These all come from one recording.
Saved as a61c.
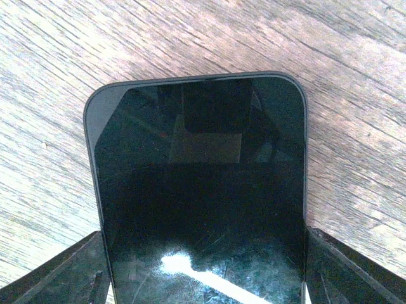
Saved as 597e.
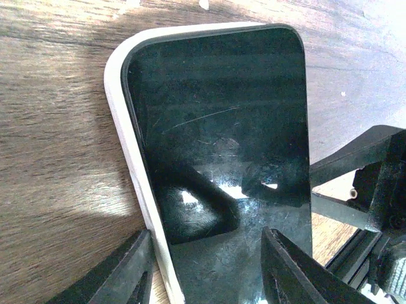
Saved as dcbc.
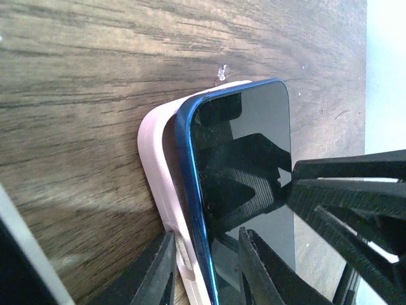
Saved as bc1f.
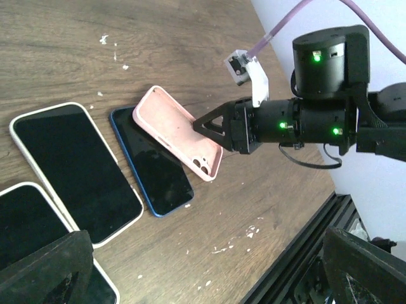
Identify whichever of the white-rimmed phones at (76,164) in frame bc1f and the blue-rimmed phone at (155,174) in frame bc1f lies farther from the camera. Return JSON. {"result": "blue-rimmed phone"}
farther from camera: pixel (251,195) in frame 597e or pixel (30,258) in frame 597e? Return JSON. {"result": "pixel (251,195) in frame 597e"}
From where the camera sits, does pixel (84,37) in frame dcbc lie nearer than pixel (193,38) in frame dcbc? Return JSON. {"result": true}
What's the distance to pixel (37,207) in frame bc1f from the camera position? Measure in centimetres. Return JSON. {"result_cm": 22.5}
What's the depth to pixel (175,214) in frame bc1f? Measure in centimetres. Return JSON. {"result_cm": 33.0}
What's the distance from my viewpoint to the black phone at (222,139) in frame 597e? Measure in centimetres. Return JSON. {"result_cm": 9.0}
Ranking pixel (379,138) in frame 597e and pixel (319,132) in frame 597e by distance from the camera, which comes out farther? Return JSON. {"result": "pixel (319,132) in frame 597e"}
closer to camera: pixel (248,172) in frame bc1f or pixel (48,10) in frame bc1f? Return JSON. {"result": "pixel (48,10) in frame bc1f"}
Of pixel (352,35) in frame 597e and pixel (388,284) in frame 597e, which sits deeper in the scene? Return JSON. {"result": "pixel (352,35) in frame 597e"}
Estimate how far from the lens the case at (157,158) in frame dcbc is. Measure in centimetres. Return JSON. {"result_cm": 8.1}
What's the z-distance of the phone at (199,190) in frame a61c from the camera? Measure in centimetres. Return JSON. {"result_cm": 8.5}
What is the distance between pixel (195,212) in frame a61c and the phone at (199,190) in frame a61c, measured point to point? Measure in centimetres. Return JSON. {"result_cm": 0.8}
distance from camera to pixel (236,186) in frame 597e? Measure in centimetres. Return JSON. {"result_cm": 9.7}
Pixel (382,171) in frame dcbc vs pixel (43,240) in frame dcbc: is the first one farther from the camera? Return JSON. {"result": true}
